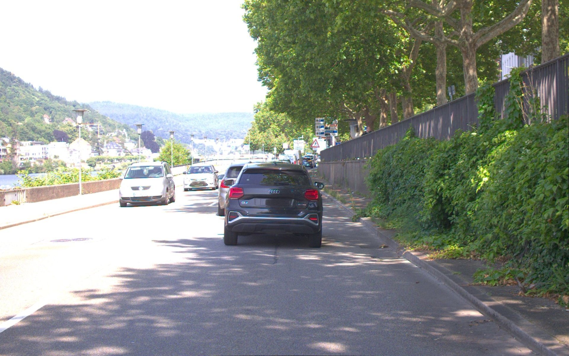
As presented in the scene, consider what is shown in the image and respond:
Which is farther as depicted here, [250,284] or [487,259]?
[487,259]

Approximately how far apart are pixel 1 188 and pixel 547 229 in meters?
31.3

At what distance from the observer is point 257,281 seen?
515 inches

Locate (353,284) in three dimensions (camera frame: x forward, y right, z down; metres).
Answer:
(12.86, 0.90, 1.38)

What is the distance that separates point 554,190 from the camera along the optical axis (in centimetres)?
957

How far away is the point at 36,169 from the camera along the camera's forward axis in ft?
157

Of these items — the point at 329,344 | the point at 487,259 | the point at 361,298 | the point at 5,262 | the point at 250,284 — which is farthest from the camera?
the point at 5,262

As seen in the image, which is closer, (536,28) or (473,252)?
(473,252)

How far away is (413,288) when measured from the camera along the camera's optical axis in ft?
40.7

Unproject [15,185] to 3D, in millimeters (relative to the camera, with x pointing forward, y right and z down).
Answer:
(41674, -10968, 462)

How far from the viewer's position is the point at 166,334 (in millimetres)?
9225

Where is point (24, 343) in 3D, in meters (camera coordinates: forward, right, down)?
(8.60, -2.18, 1.42)

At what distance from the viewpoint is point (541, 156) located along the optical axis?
36.7 ft

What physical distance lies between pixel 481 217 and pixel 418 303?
341cm

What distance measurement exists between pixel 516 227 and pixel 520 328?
10.6 ft

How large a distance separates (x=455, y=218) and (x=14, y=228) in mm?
13145

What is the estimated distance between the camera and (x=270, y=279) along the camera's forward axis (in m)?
13.3

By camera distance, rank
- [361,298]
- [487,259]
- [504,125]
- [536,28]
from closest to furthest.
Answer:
[361,298] < [487,259] < [504,125] < [536,28]

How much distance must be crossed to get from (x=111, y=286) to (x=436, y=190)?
6129mm

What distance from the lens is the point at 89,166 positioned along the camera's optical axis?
5011 cm

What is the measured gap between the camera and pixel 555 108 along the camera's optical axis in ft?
42.7

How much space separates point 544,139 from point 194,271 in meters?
5.25
